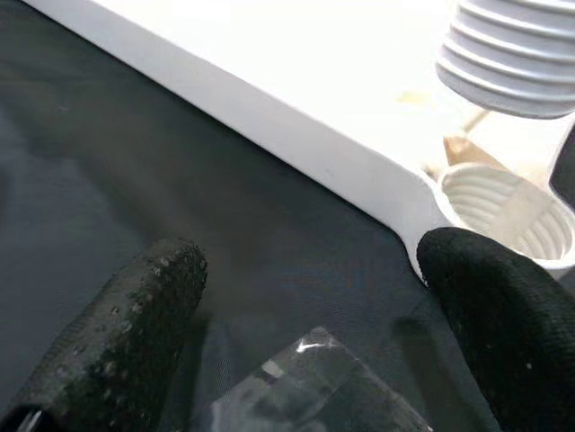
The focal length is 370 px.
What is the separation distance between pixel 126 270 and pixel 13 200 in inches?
4.35

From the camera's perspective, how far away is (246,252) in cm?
14.6

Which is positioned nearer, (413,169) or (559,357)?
(559,357)

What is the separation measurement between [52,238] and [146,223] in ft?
0.11

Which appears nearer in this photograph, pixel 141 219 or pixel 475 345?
pixel 475 345

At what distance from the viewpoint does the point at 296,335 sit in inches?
4.69

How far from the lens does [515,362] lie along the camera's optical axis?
0.07 m

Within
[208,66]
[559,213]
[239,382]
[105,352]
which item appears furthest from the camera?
[208,66]

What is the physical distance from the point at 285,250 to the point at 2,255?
0.10 m

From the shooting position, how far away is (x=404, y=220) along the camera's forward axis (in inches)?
6.17

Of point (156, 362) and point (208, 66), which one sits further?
point (208, 66)

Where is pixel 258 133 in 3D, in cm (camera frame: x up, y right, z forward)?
(4.3, -1.7, 19.2)

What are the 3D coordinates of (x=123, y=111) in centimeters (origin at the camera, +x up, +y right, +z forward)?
(5.9, -9.4, 20.6)

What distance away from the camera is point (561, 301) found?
63mm

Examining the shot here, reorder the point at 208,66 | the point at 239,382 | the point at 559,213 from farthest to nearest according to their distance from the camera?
the point at 208,66 > the point at 559,213 > the point at 239,382

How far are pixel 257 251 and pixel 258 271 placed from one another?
10 millimetres

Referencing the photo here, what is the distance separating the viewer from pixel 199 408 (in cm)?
9.8

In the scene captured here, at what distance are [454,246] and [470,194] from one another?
0.09m

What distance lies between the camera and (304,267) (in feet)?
0.47

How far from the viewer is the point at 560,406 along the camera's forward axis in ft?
0.19

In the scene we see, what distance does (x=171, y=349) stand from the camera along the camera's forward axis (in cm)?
7.4

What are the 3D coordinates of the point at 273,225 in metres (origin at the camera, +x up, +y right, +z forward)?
(-0.004, -0.007, 0.160)
